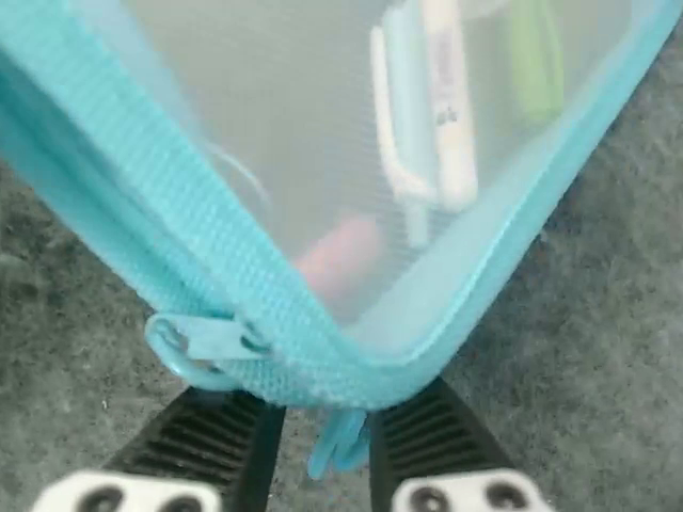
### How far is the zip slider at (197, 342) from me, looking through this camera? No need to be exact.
Close to 91mm.

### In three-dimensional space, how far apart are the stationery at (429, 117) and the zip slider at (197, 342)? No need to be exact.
About 121mm apart.

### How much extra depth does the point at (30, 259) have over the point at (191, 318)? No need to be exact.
Roughly 68mm farther from the camera.

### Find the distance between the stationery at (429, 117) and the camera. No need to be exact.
It's roughly 174mm from the lens.

